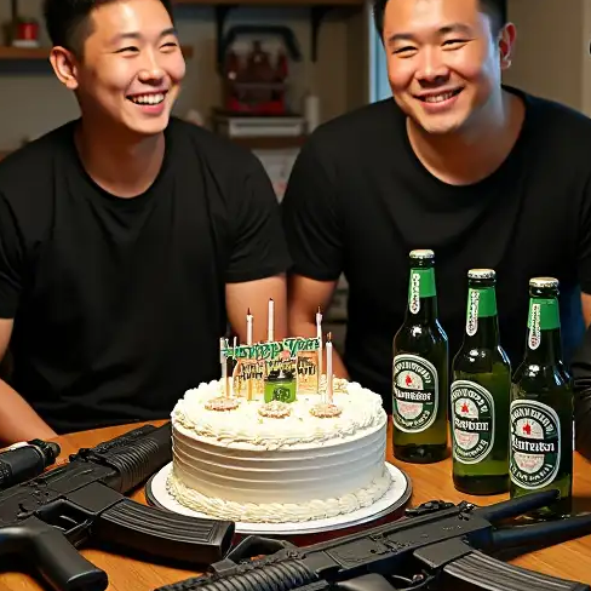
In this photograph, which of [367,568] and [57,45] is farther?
[57,45]

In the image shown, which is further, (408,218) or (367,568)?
(408,218)

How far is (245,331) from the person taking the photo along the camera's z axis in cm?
268

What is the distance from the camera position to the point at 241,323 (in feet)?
8.64

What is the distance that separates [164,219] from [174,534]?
1219mm

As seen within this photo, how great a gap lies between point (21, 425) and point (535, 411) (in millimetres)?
1124

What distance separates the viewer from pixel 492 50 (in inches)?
96.1

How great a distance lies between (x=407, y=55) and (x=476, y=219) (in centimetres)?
35

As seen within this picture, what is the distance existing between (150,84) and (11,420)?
0.72m

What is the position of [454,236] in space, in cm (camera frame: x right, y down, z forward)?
(31, -12, 243)

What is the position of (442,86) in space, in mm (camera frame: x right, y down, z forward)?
(281, -399, 2369)

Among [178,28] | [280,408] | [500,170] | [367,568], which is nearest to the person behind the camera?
[367,568]

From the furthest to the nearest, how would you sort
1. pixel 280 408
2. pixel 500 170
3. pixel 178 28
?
pixel 178 28 → pixel 500 170 → pixel 280 408

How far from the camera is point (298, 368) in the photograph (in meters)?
1.73

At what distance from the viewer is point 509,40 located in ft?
8.25

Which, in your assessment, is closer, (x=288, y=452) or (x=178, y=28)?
(x=288, y=452)

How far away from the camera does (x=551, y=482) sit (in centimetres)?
160

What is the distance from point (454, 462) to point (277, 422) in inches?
11.1

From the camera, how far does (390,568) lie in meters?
1.38

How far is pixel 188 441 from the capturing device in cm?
157

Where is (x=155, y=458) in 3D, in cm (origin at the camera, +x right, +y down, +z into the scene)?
(-20, 23, 177)

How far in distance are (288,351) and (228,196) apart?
39.5 inches

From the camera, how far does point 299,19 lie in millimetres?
5257
